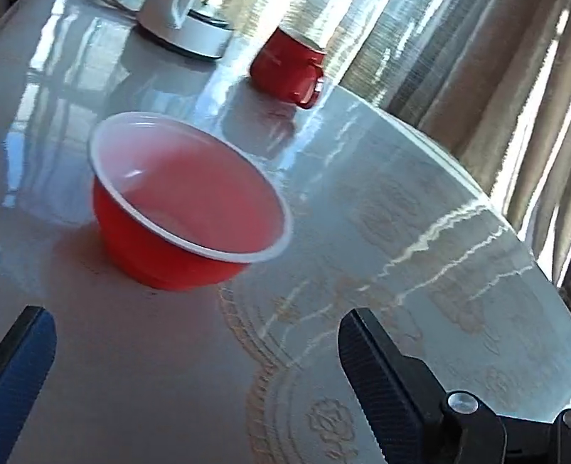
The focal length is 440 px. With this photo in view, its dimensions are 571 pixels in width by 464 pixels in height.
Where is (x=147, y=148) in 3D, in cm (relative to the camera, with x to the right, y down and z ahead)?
(-7.9, -4.8, 24.0)

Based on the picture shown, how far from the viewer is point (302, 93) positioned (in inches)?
22.01

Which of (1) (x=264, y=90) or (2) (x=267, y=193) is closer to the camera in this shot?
(2) (x=267, y=193)

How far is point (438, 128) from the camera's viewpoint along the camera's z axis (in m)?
1.183

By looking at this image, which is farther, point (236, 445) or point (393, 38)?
point (393, 38)

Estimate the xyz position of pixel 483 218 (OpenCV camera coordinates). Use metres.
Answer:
(0.367, -0.017, 0.747)

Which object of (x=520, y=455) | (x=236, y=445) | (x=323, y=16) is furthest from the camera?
(x=323, y=16)

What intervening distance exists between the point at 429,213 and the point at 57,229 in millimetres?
487

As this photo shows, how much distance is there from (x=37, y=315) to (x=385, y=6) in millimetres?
1188

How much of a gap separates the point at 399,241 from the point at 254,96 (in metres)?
0.252

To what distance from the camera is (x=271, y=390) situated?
216mm

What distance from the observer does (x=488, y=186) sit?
3.698 feet

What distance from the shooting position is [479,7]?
3.341 feet

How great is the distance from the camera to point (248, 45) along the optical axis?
28.73 inches

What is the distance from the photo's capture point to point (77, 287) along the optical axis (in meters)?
0.191

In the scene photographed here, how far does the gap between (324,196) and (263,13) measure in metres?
0.751

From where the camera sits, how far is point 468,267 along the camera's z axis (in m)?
0.516

